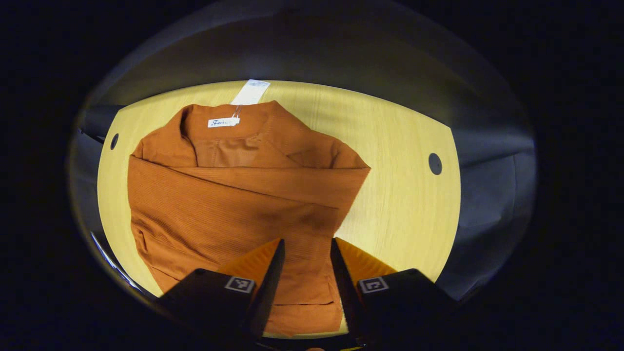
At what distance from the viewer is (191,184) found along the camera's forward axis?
19.5 cm

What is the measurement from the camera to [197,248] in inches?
6.63

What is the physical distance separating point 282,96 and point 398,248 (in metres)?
0.381

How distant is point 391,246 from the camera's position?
233mm

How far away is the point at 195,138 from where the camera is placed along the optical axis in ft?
0.671

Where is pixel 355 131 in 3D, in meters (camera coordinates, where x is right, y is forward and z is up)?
(0.075, 0.240, 0.086)

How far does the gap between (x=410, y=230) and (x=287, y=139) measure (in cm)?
29.2

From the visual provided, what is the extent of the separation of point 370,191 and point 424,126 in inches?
9.33

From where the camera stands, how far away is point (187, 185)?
0.194 meters

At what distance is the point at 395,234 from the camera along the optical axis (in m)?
0.237

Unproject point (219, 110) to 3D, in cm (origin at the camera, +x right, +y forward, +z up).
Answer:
(-15.5, 21.0, 13.0)

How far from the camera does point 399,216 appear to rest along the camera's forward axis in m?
0.241

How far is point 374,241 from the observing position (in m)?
0.231

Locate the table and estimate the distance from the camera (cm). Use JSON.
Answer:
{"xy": [399, 204], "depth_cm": 24.2}

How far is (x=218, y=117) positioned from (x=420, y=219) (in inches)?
17.08
